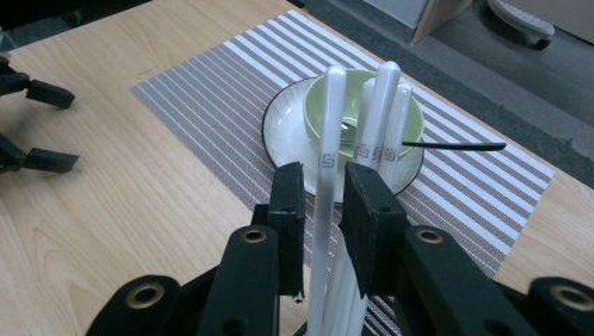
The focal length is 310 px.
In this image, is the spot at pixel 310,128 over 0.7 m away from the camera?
No
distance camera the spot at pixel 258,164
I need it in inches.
Around 13.5 in
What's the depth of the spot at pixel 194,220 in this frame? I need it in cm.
Around 30.1 cm
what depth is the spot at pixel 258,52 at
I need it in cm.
Around 45.0 cm
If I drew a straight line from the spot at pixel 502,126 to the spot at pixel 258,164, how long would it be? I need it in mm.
Around 1248 mm
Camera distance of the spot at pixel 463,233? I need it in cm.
Around 31.5 cm
